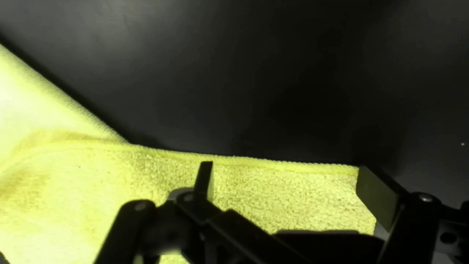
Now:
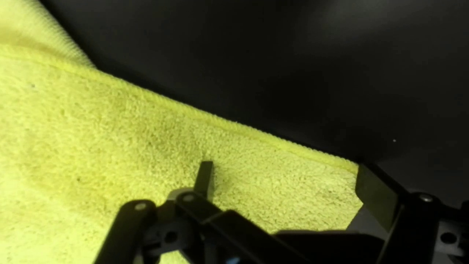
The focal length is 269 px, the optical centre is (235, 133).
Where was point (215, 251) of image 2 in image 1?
on the gripper
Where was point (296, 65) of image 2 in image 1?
[343, 94]
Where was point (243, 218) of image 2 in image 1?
on the gripper
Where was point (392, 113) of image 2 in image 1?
[455, 116]
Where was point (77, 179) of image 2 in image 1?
hidden
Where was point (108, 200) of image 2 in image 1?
hidden
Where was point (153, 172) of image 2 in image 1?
hidden
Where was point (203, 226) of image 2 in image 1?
on the gripper
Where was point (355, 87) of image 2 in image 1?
[407, 101]
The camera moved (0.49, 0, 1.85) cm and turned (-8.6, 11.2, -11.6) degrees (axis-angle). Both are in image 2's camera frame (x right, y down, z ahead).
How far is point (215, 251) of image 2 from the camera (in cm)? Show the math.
In image 1: it moves with the camera, so can't triangulate
Depth ≈ 9.7 cm
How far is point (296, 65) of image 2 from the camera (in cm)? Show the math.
In image 1: (343, 94)
Lens distortion: small
With the camera's turn undone = (343, 94) rotated by (8.6, -11.2, 11.6) degrees = (297, 72)
Disparity in y = 72 - 65 = 7 px, too small to triangulate
Depth ≈ 14.5 cm
